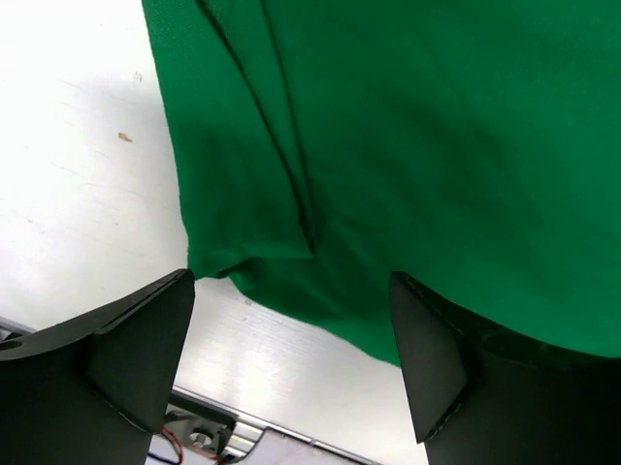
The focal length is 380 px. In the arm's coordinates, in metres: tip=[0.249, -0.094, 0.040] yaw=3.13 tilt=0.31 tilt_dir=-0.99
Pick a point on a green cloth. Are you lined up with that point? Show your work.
Green cloth: pixel (361, 140)
Where the gripper would land: (302, 238)
Offset right in the picture ≈ 0.022 m
Offset up in the picture ≈ 0.046 m
Picture right, in the arm's axes = (cos(yaw), sin(yaw)) = (cos(3.13), sin(3.13)) = (-1.000, 0.012)
Picture up, in the arm's axes = (-sin(yaw), cos(yaw)) = (-0.012, -1.000)
Move = offset right × picture right + offset up × picture up = 0.022 × (-1.000, 0.012) + 0.046 × (-0.012, -1.000) = (-0.023, -0.046) m
Goal = tip + move = (0.249, -0.094) + (-0.023, -0.046) = (0.226, -0.140) m
Distance to move = √((-0.023)² + (-0.046)²) = 0.051 m
Lined up (within 0.02 m)? 0.051 ≥ 0.02, so no
